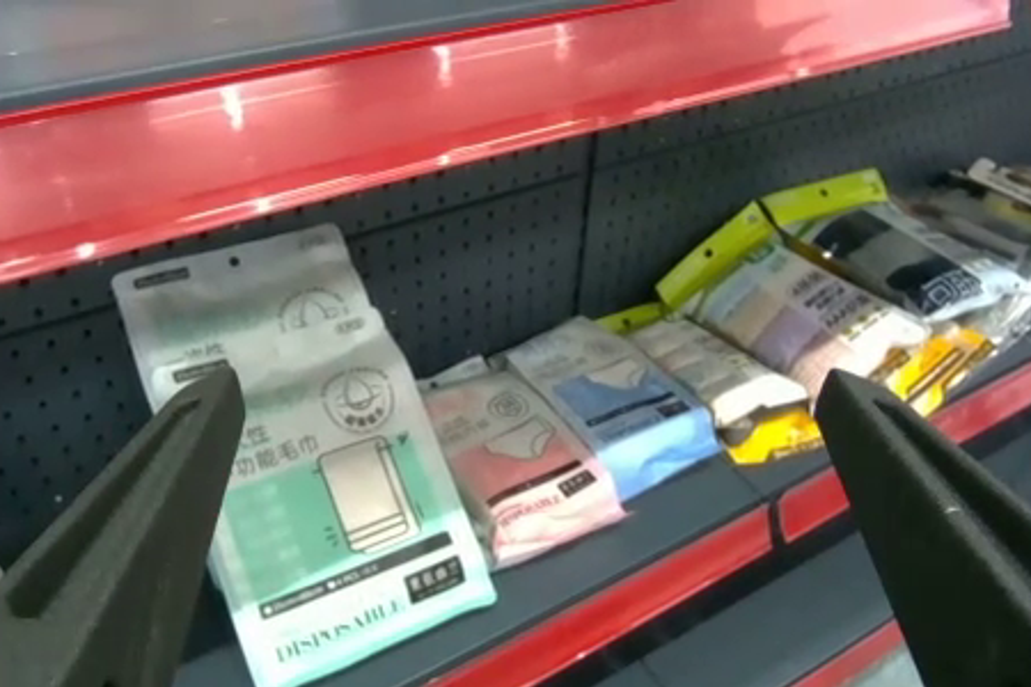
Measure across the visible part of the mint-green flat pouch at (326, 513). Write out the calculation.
Real size ≈ 23.4 cm
Endpoints: (263, 354), (381, 650)
Size in pixels = sqrt((381 - 263)^2 + (650 - 354)^2) = 319 px
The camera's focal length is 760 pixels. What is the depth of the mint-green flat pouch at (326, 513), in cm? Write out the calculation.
Distance from the camera = focal length * real size / size in pixels = 760 * 23.4 / 319 = 55.7 cm
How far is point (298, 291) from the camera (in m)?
0.585
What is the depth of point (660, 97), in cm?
28.1
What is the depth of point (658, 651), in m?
0.964
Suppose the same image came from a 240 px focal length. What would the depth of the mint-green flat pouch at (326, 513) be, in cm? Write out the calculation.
Distance from the camera = focal length * real size / size in pixels = 240 * 23.4 / 319 = 17.6 cm
